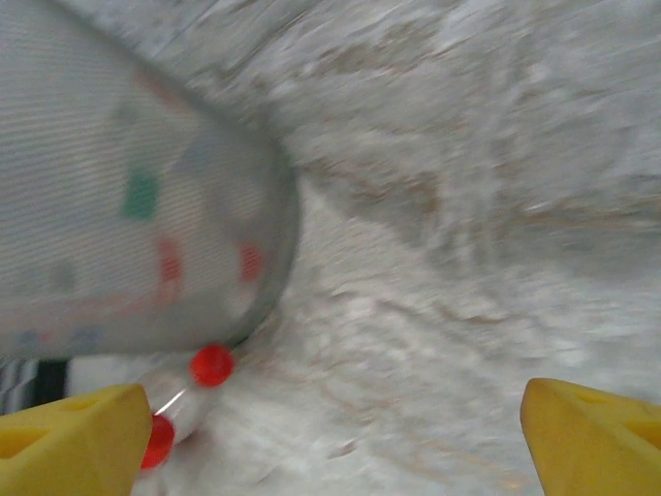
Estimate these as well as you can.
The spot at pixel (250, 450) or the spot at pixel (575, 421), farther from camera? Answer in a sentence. In this photo, of the spot at pixel (250, 450) and the spot at pixel (575, 421), the more distant one is the spot at pixel (250, 450).
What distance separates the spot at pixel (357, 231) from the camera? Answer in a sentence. The depth of the spot at pixel (357, 231) is 288 mm.
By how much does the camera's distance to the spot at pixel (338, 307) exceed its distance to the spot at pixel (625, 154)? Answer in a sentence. Relative to the spot at pixel (625, 154), the spot at pixel (338, 307) is further back by 90 mm.
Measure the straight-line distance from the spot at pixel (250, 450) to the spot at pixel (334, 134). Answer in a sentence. Taking depth into account, the spot at pixel (250, 450) and the spot at pixel (334, 134) are 255 mm apart.
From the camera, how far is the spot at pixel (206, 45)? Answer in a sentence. The depth of the spot at pixel (206, 45) is 502 mm.
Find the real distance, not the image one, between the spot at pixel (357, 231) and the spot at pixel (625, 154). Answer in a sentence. The distance of the spot at pixel (357, 231) from the spot at pixel (625, 154) is about 159 mm.
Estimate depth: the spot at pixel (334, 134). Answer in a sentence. Seen from the camera, the spot at pixel (334, 134) lies at a depth of 324 mm.
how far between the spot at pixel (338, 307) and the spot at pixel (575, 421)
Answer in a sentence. A string stretched from the spot at pixel (338, 307) to the spot at pixel (575, 421) would measure 214 mm.
